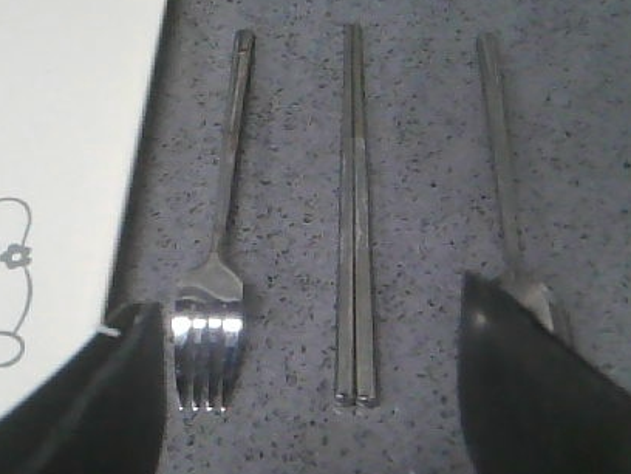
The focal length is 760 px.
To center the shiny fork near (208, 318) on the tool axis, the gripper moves 4 centimeters left and 9 centimeters down.
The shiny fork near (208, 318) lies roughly 17 centimeters from the fingertips.
